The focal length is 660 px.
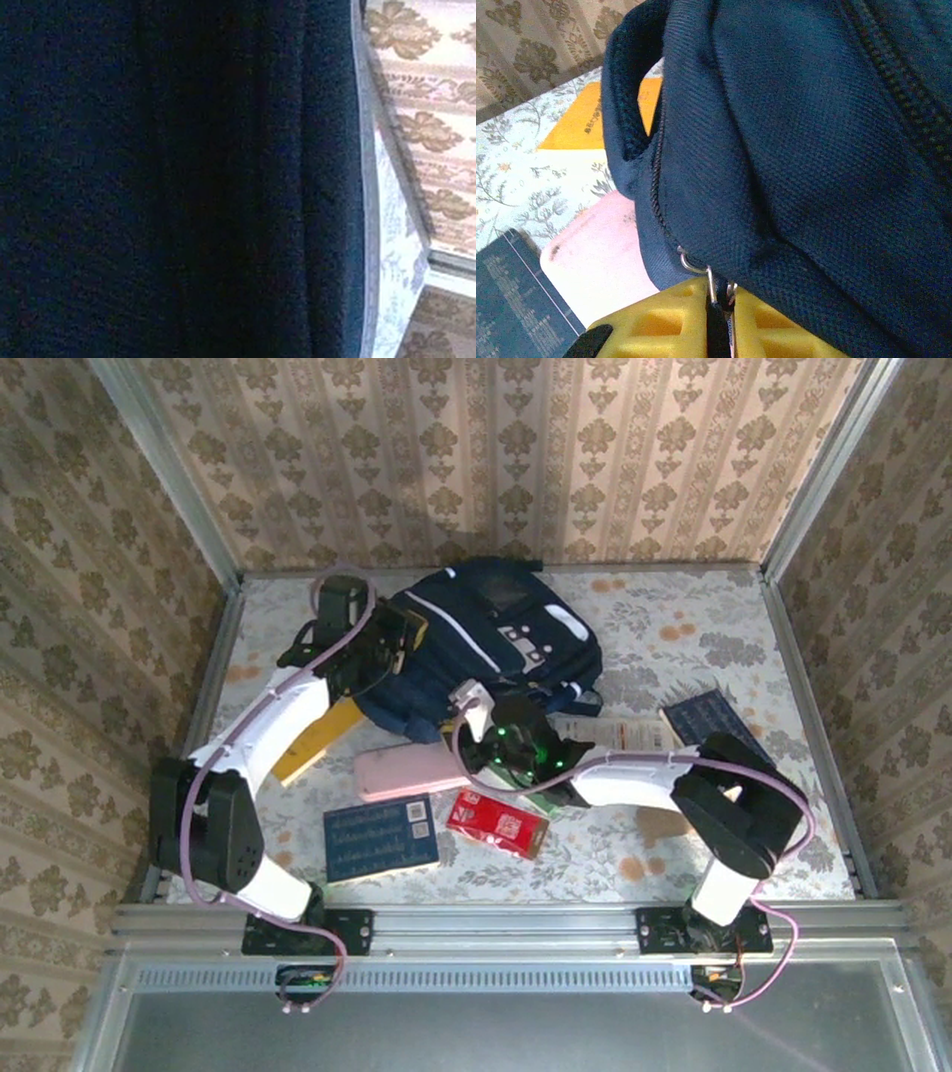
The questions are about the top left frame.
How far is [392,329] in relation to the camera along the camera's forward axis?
0.75 m

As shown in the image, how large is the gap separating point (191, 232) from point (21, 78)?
0.105ft

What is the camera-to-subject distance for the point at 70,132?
0.09 m

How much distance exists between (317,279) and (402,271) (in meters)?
0.69

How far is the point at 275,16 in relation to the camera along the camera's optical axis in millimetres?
91

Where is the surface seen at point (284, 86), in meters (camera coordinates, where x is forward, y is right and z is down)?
(0.090, 0.006, -0.012)

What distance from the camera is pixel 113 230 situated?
92 mm

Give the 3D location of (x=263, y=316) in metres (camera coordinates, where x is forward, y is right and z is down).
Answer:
(0.084, 0.003, 0.018)

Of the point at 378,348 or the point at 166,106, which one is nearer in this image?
the point at 166,106

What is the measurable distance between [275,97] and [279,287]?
26 mm

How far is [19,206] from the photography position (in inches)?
3.24

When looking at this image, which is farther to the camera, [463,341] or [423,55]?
[463,341]

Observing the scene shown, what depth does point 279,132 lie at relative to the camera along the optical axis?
89 millimetres

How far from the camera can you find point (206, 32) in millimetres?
98

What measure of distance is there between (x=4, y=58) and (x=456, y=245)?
82.4 centimetres

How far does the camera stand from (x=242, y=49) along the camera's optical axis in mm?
93

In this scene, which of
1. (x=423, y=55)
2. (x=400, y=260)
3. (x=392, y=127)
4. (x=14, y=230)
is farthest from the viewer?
(x=400, y=260)

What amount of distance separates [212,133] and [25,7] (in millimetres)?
30

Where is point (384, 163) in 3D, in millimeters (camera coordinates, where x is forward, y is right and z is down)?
(635, 143, -15)

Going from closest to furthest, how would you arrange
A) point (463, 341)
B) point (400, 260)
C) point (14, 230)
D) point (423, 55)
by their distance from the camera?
point (14, 230)
point (423, 55)
point (400, 260)
point (463, 341)

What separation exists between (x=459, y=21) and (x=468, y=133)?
5.84 inches

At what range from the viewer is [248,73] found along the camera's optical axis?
0.09m
